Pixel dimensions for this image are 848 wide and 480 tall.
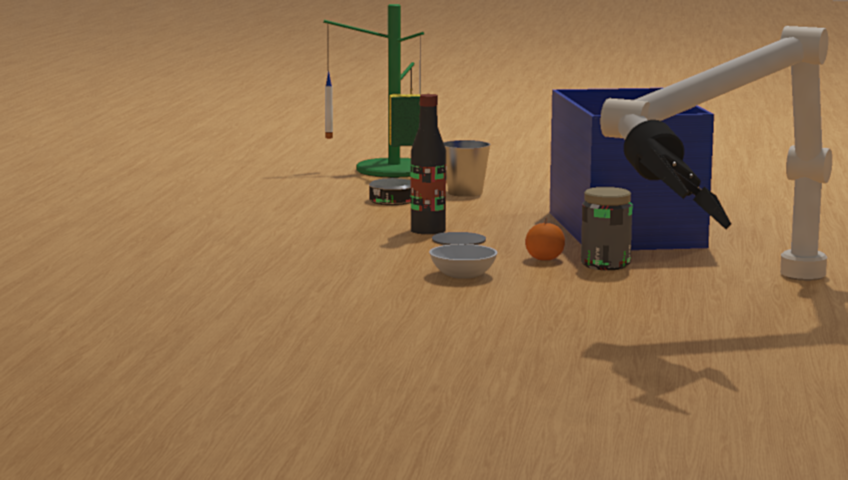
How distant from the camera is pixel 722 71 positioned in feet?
7.86

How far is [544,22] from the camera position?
20.308ft

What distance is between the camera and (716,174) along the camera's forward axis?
3.39 m

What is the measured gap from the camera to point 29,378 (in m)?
2.10

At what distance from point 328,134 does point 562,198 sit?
63.0 cm

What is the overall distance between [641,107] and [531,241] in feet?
1.35

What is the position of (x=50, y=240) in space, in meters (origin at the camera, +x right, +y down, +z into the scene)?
(-0.614, 0.001, 2.812)

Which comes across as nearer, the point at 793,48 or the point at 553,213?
the point at 793,48

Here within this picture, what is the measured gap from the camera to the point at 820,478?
5.833 feet

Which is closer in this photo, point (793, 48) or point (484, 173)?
point (793, 48)

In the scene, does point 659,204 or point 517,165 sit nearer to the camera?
point 659,204

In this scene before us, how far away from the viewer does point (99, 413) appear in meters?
1.97

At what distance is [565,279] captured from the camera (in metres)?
2.58

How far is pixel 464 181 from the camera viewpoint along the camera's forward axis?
315.9 centimetres

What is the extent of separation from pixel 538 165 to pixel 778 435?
1622 millimetres

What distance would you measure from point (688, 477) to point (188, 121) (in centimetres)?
242.4

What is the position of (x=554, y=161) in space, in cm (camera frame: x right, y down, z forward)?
(22.8, -13.7, 298.5)
